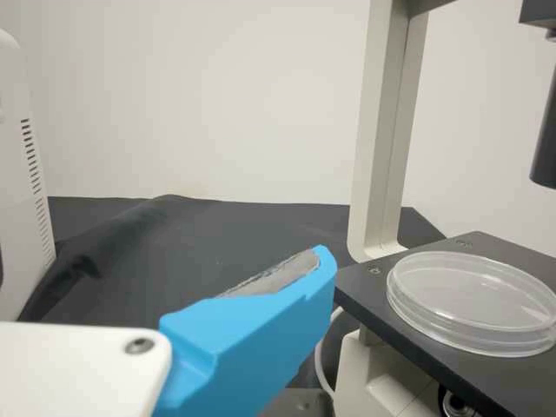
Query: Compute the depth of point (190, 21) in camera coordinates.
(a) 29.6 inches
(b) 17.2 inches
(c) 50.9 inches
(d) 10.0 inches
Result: (a) 29.6 inches
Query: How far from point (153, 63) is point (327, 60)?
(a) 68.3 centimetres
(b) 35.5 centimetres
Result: (b) 35.5 centimetres
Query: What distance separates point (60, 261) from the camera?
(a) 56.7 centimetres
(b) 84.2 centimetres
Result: (a) 56.7 centimetres
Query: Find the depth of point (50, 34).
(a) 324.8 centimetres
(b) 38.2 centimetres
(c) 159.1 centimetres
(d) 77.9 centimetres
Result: (d) 77.9 centimetres
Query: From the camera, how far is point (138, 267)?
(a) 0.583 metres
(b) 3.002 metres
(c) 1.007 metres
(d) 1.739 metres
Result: (a) 0.583 metres
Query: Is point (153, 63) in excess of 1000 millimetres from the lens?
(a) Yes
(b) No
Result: (b) No
